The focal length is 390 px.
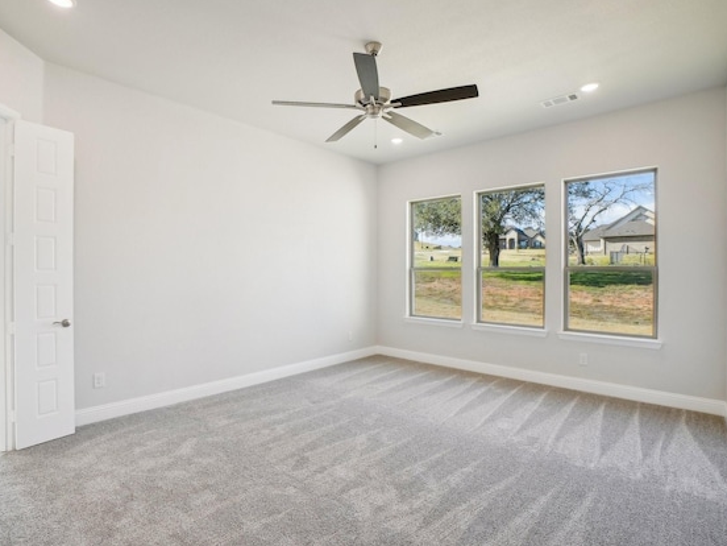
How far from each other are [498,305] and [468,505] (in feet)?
11.1

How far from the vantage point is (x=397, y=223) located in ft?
20.6

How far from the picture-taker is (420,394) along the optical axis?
171 inches

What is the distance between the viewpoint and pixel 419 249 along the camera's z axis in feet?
20.3

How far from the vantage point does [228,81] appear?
11.5ft

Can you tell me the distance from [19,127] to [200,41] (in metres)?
1.51

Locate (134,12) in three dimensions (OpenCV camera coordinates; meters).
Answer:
(-1.51, -1.72, 2.53)

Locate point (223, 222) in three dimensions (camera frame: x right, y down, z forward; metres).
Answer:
(-1.59, -0.57, 4.36)

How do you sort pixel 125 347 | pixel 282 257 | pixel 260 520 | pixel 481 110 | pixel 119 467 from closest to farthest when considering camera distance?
pixel 260 520
pixel 119 467
pixel 125 347
pixel 481 110
pixel 282 257

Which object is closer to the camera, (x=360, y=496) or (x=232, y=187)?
(x=360, y=496)

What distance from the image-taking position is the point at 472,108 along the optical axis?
4208 millimetres

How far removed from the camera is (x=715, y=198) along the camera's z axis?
152 inches

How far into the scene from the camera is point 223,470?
2.65 meters

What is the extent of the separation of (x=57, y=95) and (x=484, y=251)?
4949 mm

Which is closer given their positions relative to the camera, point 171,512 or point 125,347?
point 171,512

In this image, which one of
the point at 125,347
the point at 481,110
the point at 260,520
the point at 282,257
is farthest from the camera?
the point at 282,257

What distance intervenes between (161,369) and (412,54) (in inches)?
145

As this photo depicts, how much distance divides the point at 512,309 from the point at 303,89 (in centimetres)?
368

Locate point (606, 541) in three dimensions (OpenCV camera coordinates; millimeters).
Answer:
(1229, 1361, 2056)

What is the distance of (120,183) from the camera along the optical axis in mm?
3558

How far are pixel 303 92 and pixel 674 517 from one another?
412 cm

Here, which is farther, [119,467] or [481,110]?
[481,110]

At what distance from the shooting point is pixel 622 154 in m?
4.34
